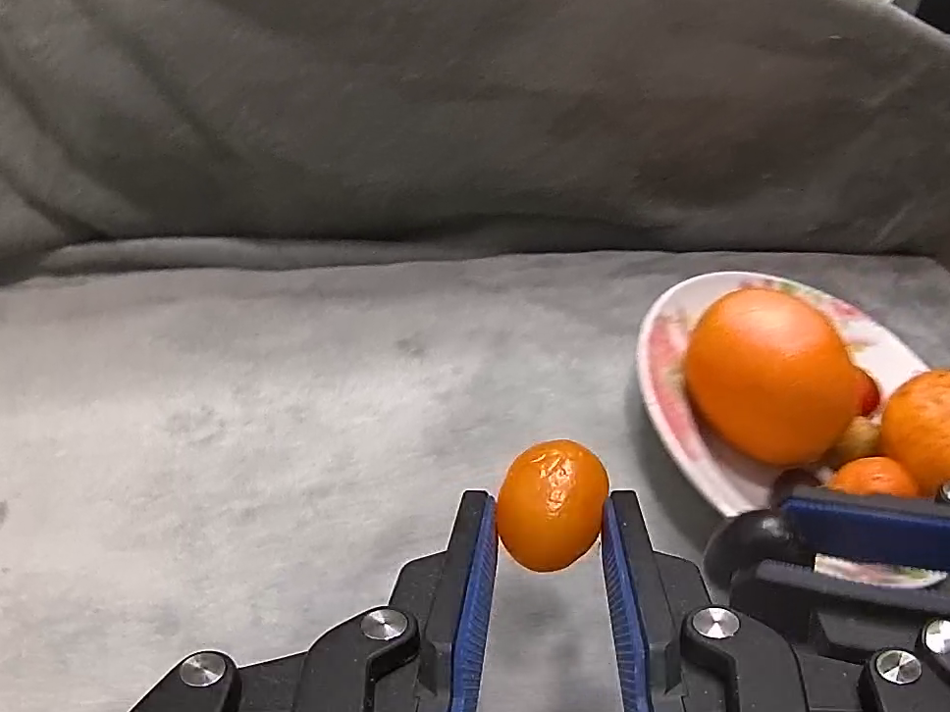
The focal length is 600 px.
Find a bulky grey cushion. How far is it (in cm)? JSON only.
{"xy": [386, 64], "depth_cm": 22.3}
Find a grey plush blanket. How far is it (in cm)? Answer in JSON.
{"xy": [168, 446], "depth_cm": 18.6}
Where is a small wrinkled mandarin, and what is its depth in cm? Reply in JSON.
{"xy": [551, 505], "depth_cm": 11.6}
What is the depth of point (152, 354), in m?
0.212
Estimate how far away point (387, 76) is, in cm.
22.8
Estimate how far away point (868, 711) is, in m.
0.062
